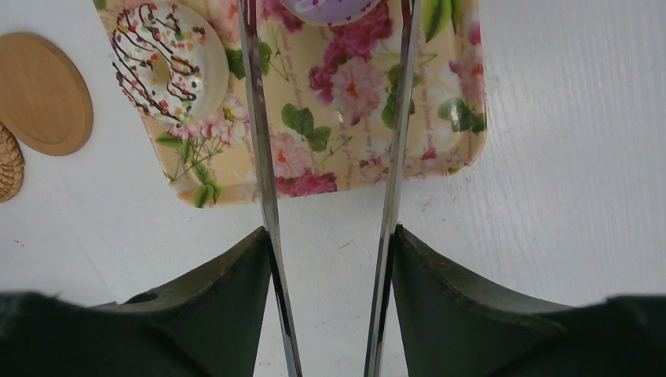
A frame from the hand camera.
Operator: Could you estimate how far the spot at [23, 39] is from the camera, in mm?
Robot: It's roughly 242 millimetres from the lens.
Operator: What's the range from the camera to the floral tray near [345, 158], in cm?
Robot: Maybe 22.0 centimetres.
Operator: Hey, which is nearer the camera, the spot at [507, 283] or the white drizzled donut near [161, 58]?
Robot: That would be the white drizzled donut near [161, 58].
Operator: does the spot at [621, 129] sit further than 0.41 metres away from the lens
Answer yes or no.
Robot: no
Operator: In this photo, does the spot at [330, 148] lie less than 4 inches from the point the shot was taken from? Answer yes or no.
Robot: no
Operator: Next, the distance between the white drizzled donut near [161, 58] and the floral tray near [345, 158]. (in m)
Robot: 0.122 metres
